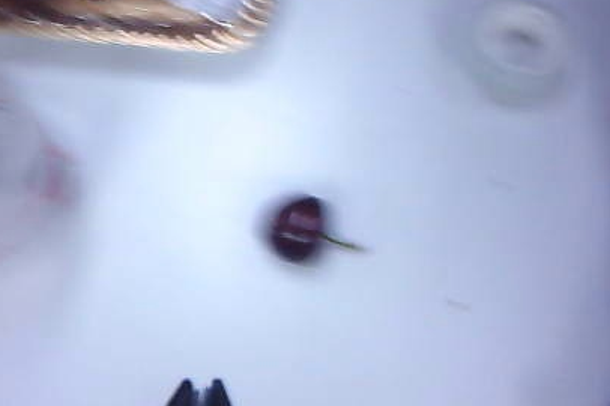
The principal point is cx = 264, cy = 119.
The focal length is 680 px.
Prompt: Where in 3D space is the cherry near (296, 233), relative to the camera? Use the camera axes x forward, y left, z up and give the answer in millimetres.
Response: (278, -13, -47)

